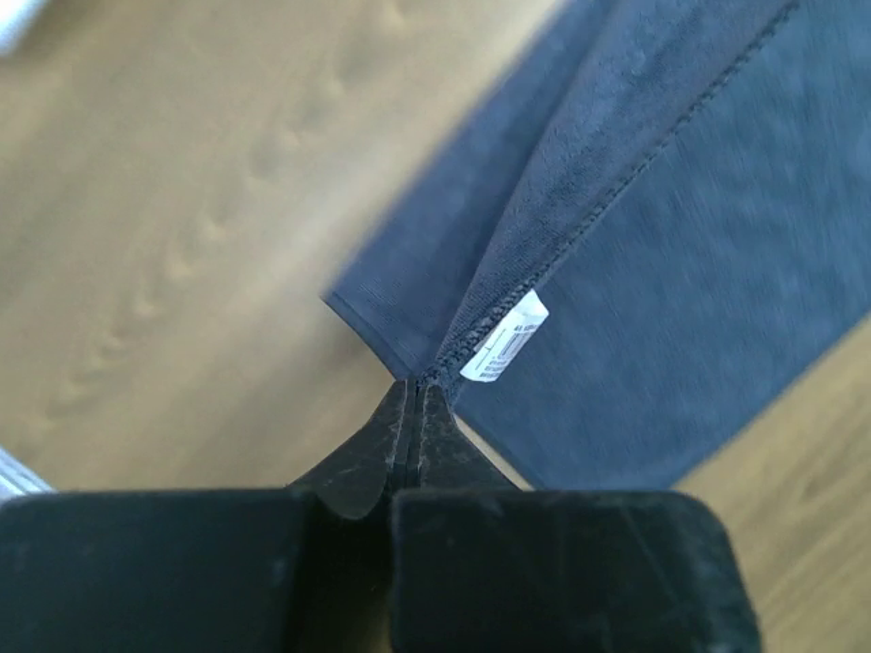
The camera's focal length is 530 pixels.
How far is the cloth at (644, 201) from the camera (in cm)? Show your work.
Real size ≈ 18.4 cm
Endpoints: (505, 80), (820, 353)
Size in pixels = √((820 − 505)² + (353 − 80)²) = 417 px
Distance = focal length × real size / size in pixels = 530 × 18.4 / 417 = 23.4 cm
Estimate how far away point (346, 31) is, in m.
0.21
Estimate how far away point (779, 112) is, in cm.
21.4
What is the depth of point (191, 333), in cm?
22.9
